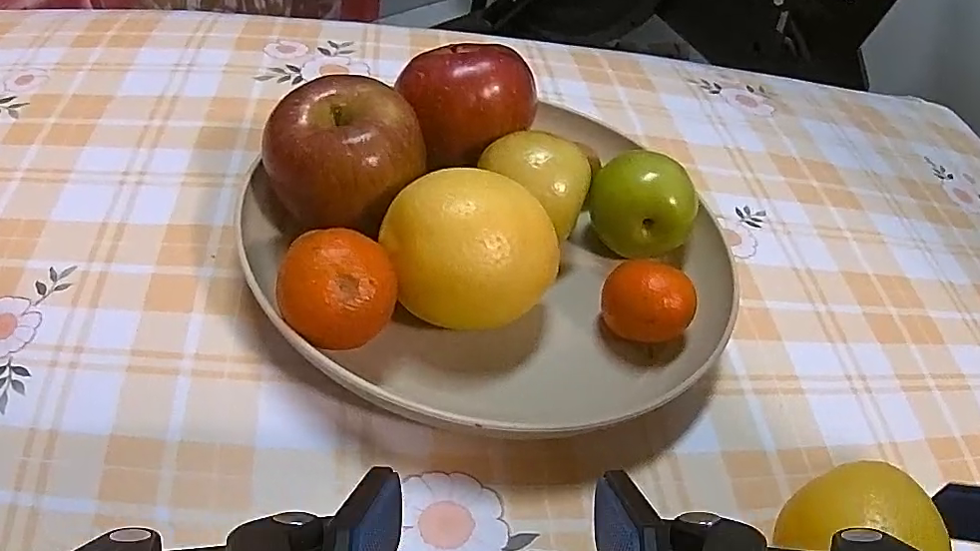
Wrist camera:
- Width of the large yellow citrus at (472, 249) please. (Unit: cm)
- A grasp on the large yellow citrus at (472, 249) requires a jaw opening of about 5.6 cm.
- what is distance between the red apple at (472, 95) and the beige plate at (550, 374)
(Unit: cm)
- The beige plate at (550, 374) lies at a distance from the red apple at (472, 95) of about 11.6 cm.
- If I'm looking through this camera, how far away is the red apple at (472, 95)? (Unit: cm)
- Relative to the camera, the red apple at (472, 95) sits at a depth of 29.2 cm.
